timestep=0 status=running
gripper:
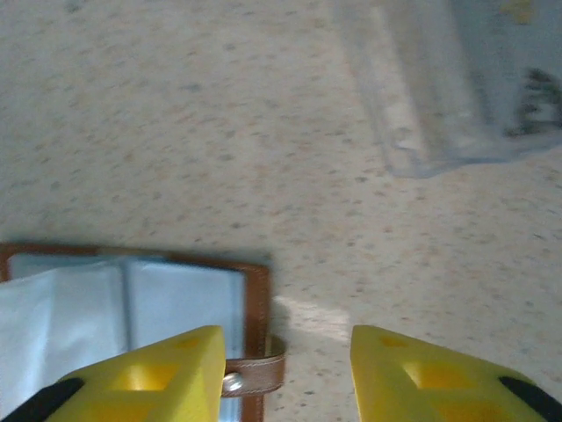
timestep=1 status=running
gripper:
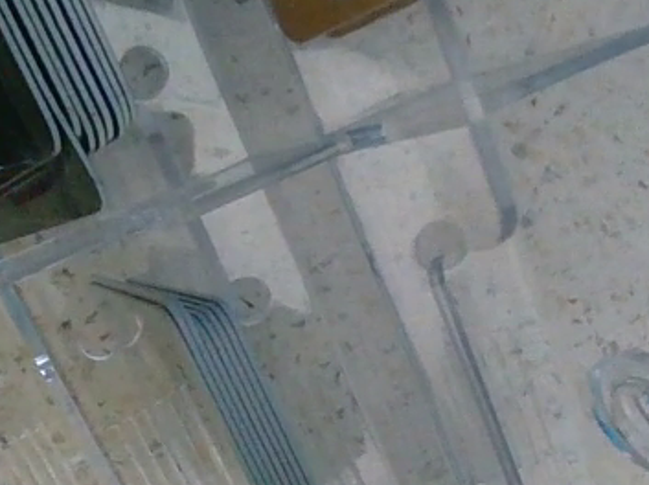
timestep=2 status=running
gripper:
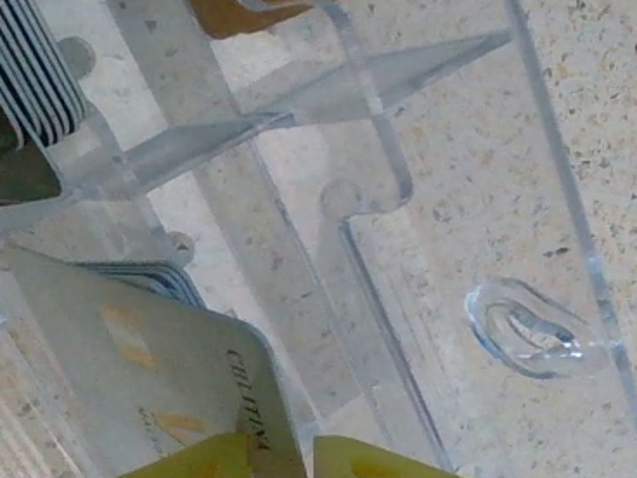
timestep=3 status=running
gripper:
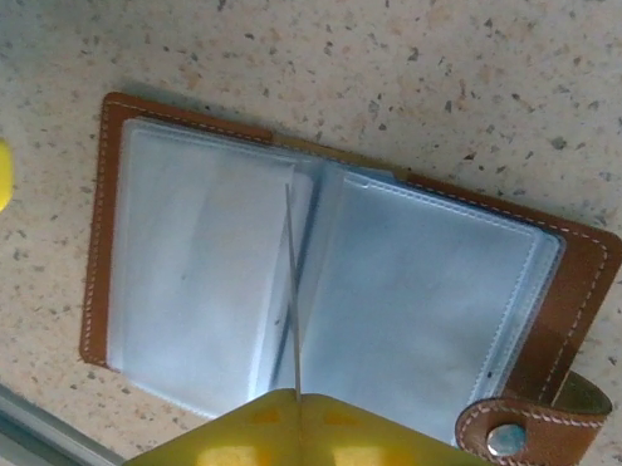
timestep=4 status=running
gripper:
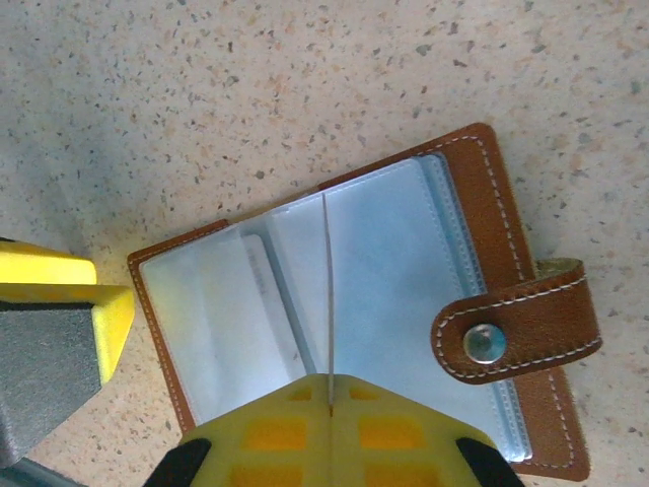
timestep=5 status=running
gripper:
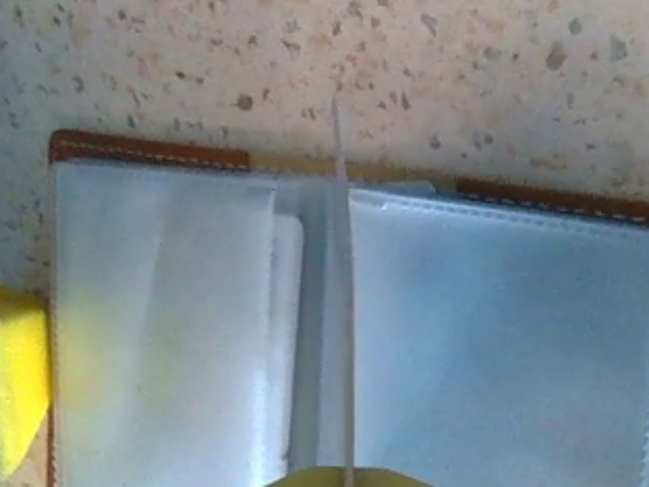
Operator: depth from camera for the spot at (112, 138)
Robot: 18.0 cm.
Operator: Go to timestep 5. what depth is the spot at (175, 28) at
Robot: 17.0 cm.
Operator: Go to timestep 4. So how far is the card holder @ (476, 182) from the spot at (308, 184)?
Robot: 5.8 cm.
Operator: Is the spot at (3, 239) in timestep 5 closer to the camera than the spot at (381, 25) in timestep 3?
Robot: Nope.
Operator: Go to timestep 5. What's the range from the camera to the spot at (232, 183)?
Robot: 15.3 cm.
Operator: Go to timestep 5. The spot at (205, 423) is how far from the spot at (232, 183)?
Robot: 4.8 cm.
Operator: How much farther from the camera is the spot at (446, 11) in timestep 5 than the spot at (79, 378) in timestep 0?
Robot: 7.6 cm.
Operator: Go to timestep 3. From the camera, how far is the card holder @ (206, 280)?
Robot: 16.1 cm.
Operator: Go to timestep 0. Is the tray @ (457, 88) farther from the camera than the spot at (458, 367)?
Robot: Yep.
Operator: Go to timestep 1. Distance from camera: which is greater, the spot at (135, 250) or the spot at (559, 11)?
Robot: The spot at (559, 11).
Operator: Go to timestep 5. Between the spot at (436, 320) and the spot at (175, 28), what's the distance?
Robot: 8.4 cm.
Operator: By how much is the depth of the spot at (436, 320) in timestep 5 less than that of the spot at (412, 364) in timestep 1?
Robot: 3.4 cm.
